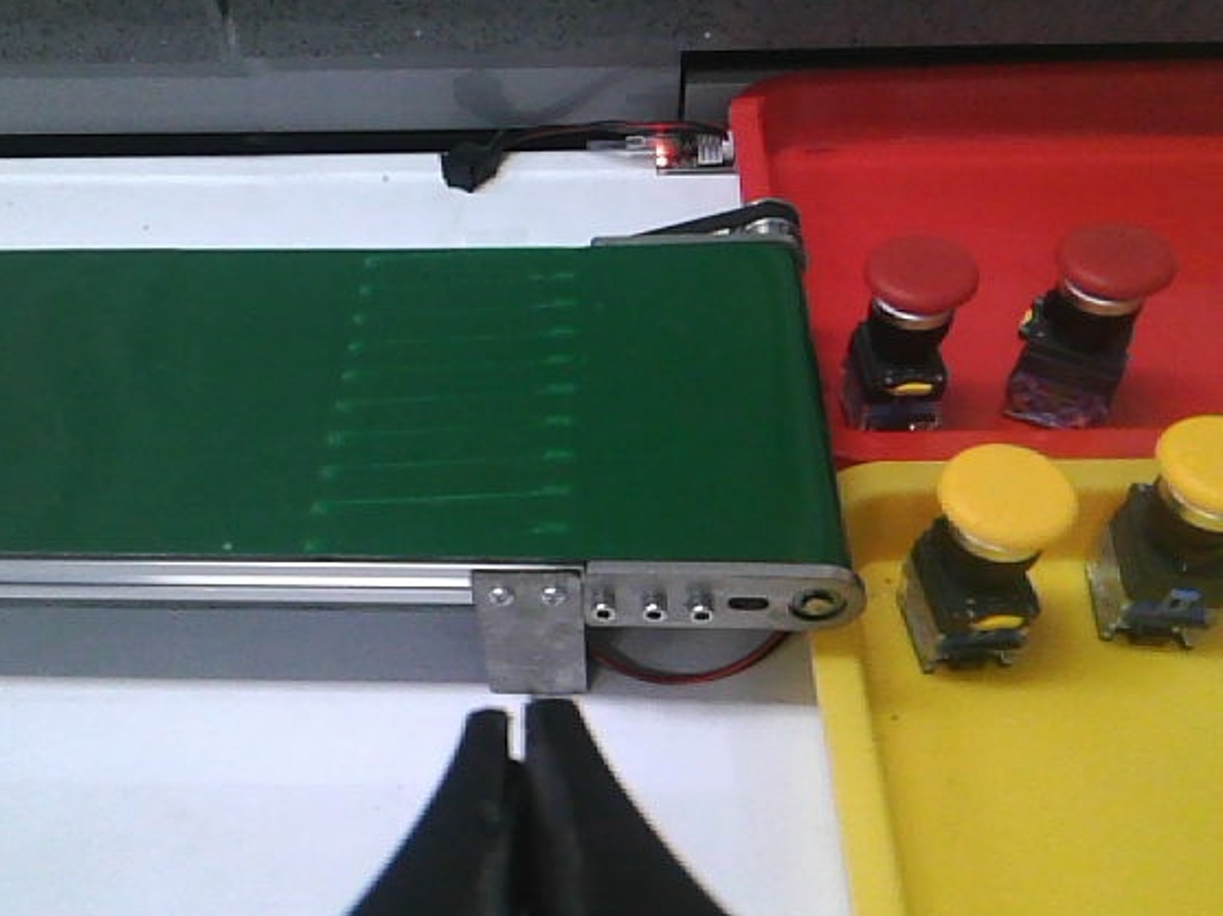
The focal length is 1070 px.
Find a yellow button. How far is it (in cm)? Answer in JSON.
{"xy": [1006, 495], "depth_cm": 30.7}
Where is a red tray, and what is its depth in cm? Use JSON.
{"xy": [995, 157], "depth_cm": 53.8}
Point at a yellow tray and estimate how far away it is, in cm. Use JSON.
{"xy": [1030, 805], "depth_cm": 32.5}
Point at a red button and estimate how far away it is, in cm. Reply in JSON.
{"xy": [918, 275], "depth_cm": 37.1}
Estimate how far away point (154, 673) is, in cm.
38.3
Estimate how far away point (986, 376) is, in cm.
44.4
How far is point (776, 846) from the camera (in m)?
0.328
